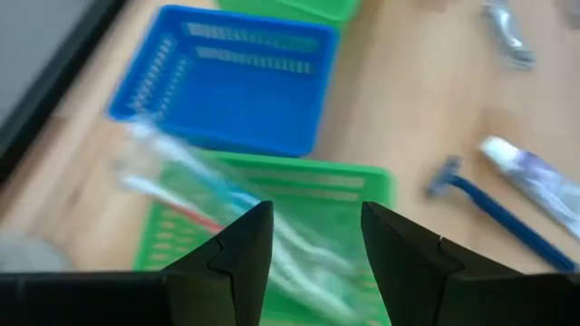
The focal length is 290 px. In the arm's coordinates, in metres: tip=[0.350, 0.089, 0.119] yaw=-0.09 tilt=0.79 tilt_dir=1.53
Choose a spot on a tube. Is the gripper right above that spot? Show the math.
Tube: at (548, 188)
Spot straight below the gripper: (316, 254)
Offset right in the image ≈ 0.177 m
Offset up in the image ≈ 0.048 m
Image right, in the arm's axes = (cos(yaw), sin(yaw)) = (cos(-0.09), sin(-0.09)) = (0.996, -0.090)
Image up, in the arm's axes = (-sin(yaw), cos(yaw)) = (0.090, 0.996)
Move = offset right · image right + offset up · image up = 0.177 · (0.996, -0.090) + 0.048 · (0.090, 0.996) = (0.181, 0.032) m
Target = tip + move = (0.350, 0.089) + (0.181, 0.032) = (0.531, 0.121) m
Distance to move = √(0.181² + 0.032²) = 0.184 m
Lined up (within 0.02 m)? 0.184 ≥ 0.02, so no
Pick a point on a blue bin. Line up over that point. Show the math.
Blue bin: at (228, 75)
Spot straight below the gripper: (316, 254)
Offset right in the image ≈ -0.078 m
Offset up in the image ≈ 0.170 m
Image right, in the arm's axes = (cos(yaw), sin(yaw)) = (cos(-0.09), sin(-0.09)) = (0.996, -0.090)
Image up, in the arm's axes = (-sin(yaw), cos(yaw)) = (0.090, 0.996)
Move = offset right · image right + offset up · image up = -0.078 · (0.996, -0.090) + 0.170 · (0.090, 0.996) = (-0.062, 0.176) m
Target = tip + move = (0.350, 0.089) + (-0.062, 0.176) = (0.288, 0.265) m
Distance to move = √((-0.062)² + 0.176²) = 0.187 m
Lined up before the move (within 0.02 m)? 0.187 ≥ 0.02, so no
